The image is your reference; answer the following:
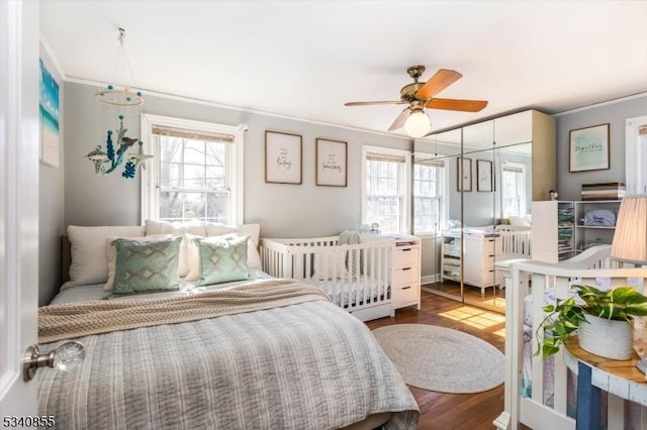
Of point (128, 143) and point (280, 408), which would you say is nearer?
point (280, 408)

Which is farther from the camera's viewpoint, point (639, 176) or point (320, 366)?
point (639, 176)

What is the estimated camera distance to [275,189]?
3641 mm

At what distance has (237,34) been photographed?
200 cm

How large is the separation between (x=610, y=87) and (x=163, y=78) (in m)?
4.02

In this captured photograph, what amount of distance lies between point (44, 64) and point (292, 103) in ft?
6.40

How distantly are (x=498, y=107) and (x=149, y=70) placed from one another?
135 inches

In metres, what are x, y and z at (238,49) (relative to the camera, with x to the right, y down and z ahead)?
(-0.60, -1.16, 2.19)

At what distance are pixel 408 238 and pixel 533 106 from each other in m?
1.96

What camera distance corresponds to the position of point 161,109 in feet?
9.85

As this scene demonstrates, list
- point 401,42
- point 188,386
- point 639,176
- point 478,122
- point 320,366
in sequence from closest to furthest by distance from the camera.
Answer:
point 188,386
point 320,366
point 401,42
point 639,176
point 478,122

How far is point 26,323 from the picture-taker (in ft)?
2.06

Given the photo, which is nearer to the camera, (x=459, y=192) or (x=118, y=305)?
(x=118, y=305)

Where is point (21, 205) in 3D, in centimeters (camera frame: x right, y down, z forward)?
(-57, -2, 59)

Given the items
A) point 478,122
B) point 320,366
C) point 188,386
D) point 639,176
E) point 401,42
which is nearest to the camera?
point 188,386

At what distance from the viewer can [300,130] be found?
12.5 feet

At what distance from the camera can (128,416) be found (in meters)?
1.09

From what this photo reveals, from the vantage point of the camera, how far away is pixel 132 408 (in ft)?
3.62

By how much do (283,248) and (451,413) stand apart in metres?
1.76

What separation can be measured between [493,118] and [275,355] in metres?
3.68

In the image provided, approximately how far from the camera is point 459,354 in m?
2.54

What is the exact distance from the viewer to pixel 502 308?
3637 millimetres

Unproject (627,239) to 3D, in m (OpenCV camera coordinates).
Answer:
(1.27, 0.10, 1.31)
